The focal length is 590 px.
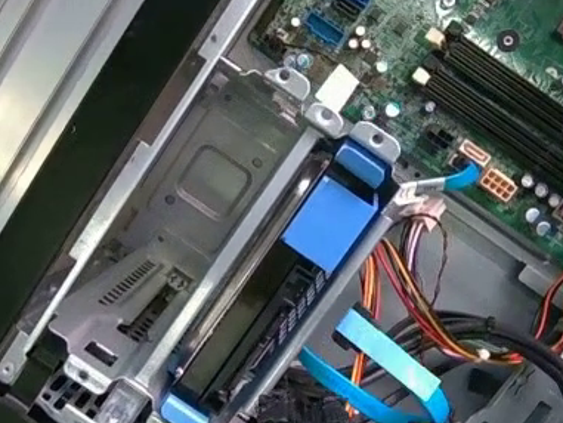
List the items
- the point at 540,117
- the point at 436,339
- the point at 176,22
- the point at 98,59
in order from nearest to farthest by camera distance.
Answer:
1. the point at 176,22
2. the point at 436,339
3. the point at 540,117
4. the point at 98,59

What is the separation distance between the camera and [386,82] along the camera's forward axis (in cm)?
32.5

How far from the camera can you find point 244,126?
346 millimetres

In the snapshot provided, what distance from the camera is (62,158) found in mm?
177

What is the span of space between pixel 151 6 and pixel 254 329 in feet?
0.364

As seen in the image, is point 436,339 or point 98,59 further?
point 98,59

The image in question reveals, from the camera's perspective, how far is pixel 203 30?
0.572 ft

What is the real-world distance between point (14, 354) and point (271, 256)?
9.3 cm

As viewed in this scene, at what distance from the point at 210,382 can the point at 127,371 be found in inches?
1.22

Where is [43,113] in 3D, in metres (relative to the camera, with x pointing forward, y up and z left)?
(0.348, 0.060, 0.145)

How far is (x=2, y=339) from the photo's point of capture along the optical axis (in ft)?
0.612

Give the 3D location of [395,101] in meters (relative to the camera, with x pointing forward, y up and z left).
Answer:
(0.326, 0.061, -0.063)

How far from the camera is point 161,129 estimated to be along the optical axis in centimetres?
18.3

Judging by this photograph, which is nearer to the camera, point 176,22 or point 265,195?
point 176,22

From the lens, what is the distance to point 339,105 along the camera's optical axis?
27.4 cm

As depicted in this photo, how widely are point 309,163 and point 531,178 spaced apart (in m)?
0.171

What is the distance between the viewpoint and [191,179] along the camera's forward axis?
1.148 ft
